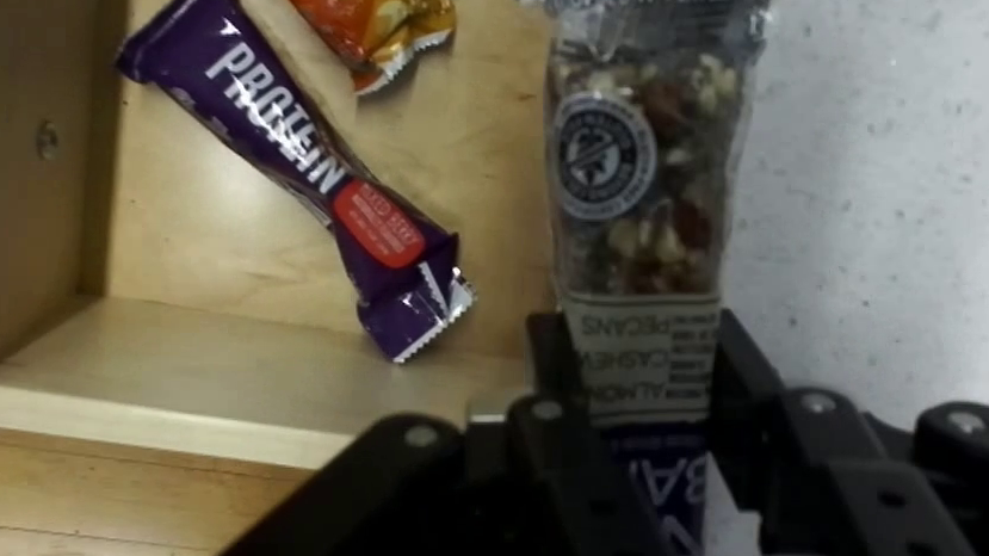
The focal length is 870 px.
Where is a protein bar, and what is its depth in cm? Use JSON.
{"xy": [292, 149], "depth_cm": 29.7}
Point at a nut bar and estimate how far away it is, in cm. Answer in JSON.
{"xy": [647, 153], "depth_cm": 13.0}
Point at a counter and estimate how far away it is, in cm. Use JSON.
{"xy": [956, 153], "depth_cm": 18.6}
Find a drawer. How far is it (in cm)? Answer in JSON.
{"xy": [203, 239], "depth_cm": 33.2}
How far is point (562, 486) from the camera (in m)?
0.101
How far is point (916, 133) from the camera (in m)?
0.184
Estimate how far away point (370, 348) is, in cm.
33.6
